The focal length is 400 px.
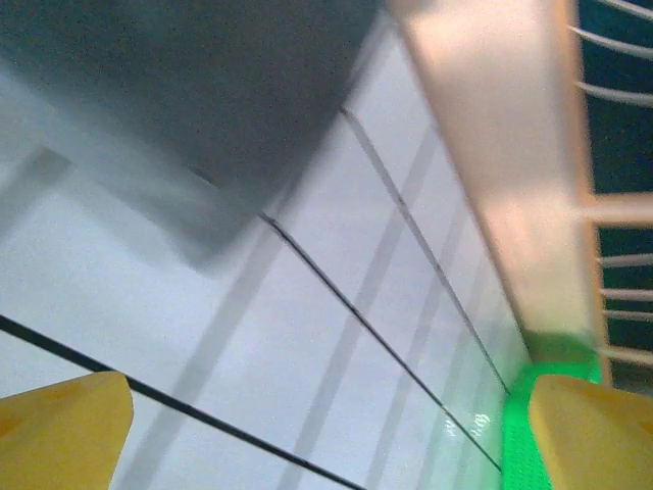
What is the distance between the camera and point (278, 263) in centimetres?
22.4

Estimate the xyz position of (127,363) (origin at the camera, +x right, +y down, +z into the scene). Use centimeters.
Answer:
(-8.0, 4.7, 16.1)

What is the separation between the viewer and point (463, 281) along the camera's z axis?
17.44 inches

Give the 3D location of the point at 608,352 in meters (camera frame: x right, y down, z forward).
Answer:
(0.450, 0.167, 0.633)

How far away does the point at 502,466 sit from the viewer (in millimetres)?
580

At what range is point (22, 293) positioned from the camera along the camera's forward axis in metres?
0.13

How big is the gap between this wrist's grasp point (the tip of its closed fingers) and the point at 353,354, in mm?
197

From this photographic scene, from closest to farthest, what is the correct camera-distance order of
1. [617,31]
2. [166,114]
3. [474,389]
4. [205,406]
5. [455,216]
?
[166,114], [205,406], [617,31], [455,216], [474,389]

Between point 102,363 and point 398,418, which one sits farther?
point 398,418

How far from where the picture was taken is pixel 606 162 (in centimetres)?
36.0

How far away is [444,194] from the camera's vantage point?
0.40m

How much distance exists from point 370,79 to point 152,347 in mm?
228

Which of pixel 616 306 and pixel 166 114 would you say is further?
pixel 616 306

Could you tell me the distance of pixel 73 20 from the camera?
0.10 m

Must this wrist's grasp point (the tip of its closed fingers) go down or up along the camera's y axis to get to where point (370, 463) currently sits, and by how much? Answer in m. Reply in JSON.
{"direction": "down", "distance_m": 0.133}

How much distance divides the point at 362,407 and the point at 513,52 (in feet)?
0.97

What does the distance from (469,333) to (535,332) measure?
26.6 centimetres

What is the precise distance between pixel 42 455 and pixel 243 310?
0.461 feet

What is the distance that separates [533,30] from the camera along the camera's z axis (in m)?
0.29

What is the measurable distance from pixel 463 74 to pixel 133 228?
0.30 m

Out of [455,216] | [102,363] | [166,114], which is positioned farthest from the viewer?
[455,216]

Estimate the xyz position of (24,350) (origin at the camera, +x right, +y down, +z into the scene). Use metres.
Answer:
(-0.101, 0.035, 0.135)

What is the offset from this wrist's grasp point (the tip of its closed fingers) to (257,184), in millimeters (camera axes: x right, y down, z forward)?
(-27, -59, 62)

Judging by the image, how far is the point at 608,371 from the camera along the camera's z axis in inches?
26.96

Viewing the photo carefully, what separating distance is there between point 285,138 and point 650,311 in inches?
22.34

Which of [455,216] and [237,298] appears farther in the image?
[455,216]

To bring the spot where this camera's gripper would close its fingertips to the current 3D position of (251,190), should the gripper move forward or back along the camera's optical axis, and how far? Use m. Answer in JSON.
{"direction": "forward", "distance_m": 0.060}
